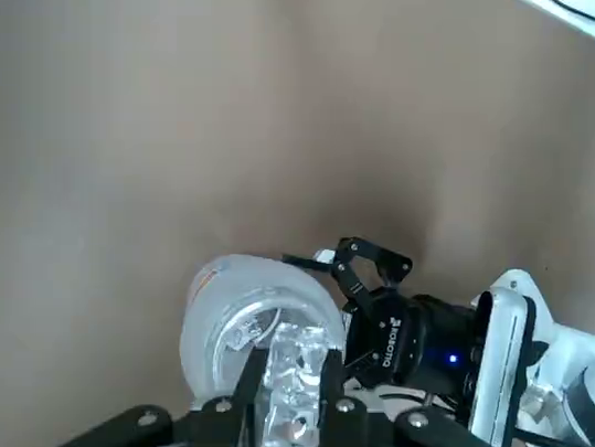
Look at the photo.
How far is the spot at pixel (527, 220) from the bottle at (211, 343)?
A: 46 cm
B: 183 cm
C: 92 cm
D: 365 cm
A
Along the viewing direction, how far away is the bottle at (211, 343)?
A: 19 cm
B: 40 cm
C: 4 cm
D: 9 cm
A
How far back from the lens is the spot at pixel (35, 80)?
A: 39 cm
B: 71 cm
C: 22 cm
D: 128 cm
A
What's the depth of the spot at pixel (40, 426) in this frame?
A: 181 cm
B: 38 cm
C: 83 cm
D: 393 cm
B
